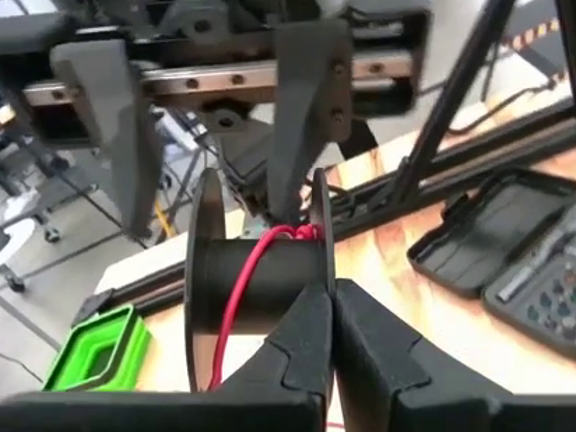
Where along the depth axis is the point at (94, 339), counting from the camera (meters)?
Roughly 0.616 meters from the viewpoint.
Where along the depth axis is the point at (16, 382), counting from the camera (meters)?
Roughly 2.151 meters from the viewpoint.
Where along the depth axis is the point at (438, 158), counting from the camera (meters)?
Roughly 0.553 meters from the viewpoint.
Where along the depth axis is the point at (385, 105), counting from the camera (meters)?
Roughly 0.208 meters from the viewpoint.
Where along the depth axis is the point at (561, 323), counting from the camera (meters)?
Roughly 0.328 meters from the viewpoint.
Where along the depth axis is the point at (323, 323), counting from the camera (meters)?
Roughly 0.079 meters from the viewpoint.
